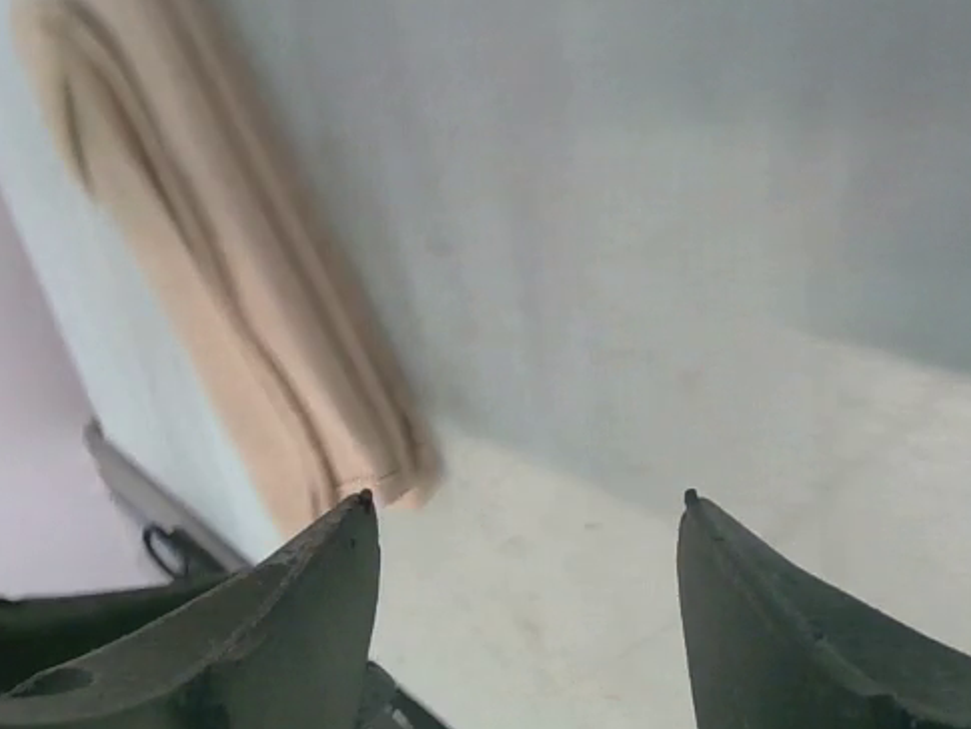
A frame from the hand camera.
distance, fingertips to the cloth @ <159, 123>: 24.9cm
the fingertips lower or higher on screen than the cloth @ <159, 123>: lower
